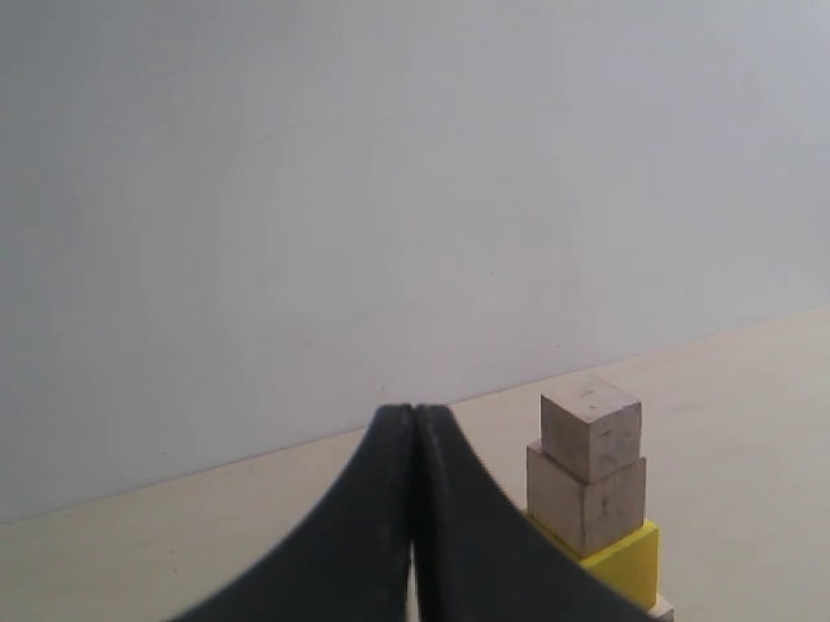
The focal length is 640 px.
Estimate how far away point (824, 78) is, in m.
0.884
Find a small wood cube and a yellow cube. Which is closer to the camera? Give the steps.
Small wood cube: at (592, 420), depth ≈ 33.8 cm
Yellow cube: at (627, 564), depth ≈ 37.5 cm
Compare the depths: 33.8 < 37.5
Closer to the camera: small wood cube
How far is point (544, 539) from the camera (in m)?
0.076
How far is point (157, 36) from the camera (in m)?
0.594
